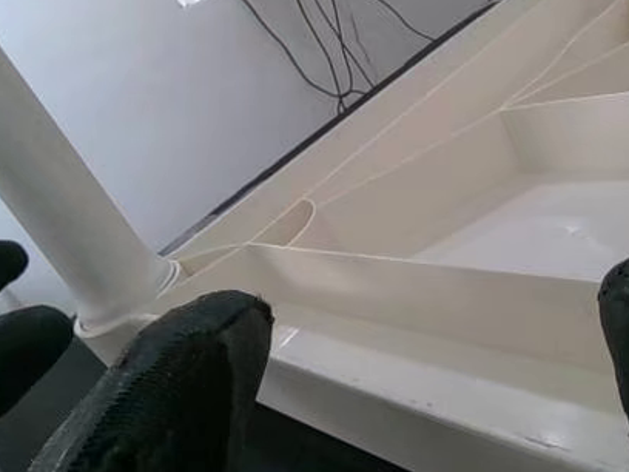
Query: Tell me if the point at (395, 269) is farther away than the point at (31, 181). Yes or no?
Result: no
